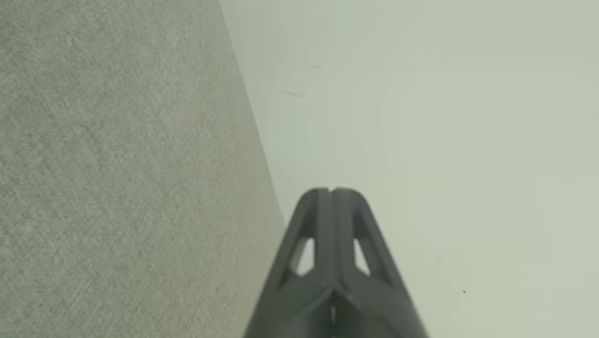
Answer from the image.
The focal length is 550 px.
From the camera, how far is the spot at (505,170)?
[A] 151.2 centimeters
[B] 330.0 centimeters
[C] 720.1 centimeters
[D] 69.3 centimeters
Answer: D
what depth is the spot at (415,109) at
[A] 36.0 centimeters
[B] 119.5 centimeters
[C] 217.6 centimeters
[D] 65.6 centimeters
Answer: D
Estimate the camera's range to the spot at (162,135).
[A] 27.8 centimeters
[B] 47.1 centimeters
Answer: A
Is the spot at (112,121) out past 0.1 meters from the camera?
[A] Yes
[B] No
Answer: A
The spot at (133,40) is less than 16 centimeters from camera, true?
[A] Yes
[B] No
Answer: B
